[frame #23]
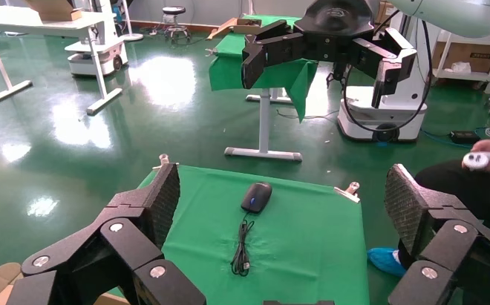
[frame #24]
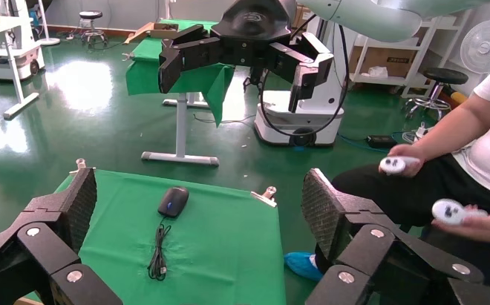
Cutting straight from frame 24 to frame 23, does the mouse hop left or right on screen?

Right

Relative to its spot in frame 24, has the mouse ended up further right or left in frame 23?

Right

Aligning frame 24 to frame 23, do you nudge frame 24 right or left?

Right

